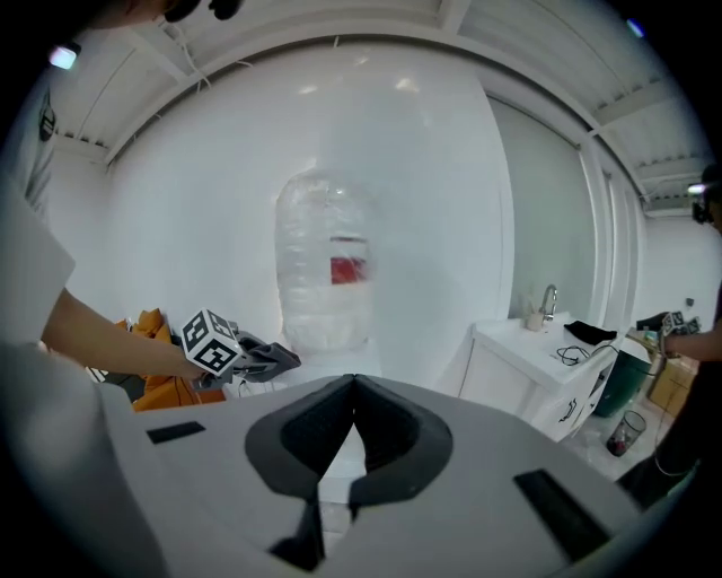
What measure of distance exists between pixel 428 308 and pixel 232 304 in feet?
3.252

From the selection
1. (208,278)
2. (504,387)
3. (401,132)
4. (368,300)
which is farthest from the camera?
(208,278)

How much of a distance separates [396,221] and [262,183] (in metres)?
0.672

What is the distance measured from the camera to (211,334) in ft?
0.640

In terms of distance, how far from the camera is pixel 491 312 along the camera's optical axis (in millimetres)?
764

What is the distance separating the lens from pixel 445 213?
69.7cm

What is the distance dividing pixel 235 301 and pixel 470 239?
1.221m

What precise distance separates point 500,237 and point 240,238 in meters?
1.304

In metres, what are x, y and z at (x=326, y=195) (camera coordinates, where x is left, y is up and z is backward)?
(0.073, 0.206, -0.343)

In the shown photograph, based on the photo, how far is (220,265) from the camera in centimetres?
75.0

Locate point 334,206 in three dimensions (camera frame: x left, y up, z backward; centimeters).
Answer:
(5.6, 18.2, -34.7)

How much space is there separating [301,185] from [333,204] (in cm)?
9.0

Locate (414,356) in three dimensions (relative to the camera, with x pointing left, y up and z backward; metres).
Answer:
(-0.273, -0.334, -0.804)

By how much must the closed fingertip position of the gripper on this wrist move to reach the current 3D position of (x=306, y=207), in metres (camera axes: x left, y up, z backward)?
(0.111, 0.234, -0.237)

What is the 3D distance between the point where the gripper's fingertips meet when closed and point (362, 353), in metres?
0.390

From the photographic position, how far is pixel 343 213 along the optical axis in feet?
1.157

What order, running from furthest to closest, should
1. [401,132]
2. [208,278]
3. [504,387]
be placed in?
[208,278], [401,132], [504,387]

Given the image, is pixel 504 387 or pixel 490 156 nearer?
pixel 504 387

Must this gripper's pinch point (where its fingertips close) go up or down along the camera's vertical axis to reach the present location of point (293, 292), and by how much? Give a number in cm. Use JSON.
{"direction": "up", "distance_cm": 4.6}

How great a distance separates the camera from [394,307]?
0.766 m

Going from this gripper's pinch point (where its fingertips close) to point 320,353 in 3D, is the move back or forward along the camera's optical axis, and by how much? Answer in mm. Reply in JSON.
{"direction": "forward", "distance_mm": 312}

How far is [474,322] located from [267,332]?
1059mm

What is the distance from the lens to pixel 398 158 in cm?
66.2

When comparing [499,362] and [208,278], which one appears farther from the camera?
[208,278]

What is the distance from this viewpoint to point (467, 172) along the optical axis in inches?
26.03

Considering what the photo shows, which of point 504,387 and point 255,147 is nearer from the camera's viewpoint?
point 504,387

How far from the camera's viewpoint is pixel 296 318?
0.392 meters
